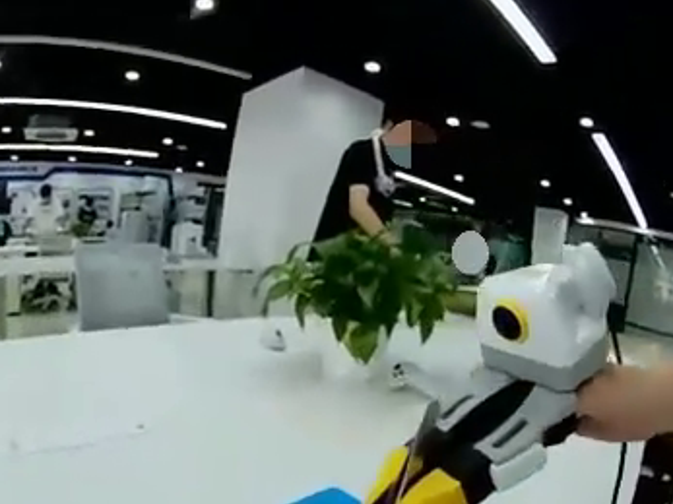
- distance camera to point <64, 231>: 418.2 cm
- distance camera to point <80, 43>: 281.1 cm
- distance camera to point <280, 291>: 79.5 cm
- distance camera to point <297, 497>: 39.9 cm
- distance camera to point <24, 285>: 338.1 cm
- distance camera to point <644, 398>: 19.6 cm
